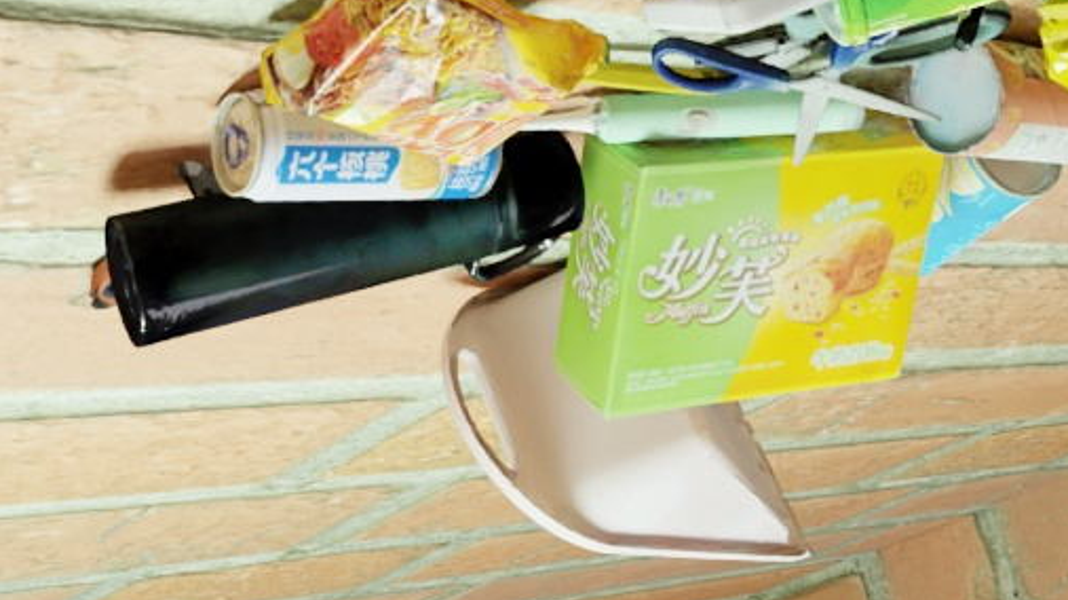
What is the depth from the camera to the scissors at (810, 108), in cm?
98.8
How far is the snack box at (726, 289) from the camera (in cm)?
111.6
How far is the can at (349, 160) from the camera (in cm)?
94.2
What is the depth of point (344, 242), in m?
0.978
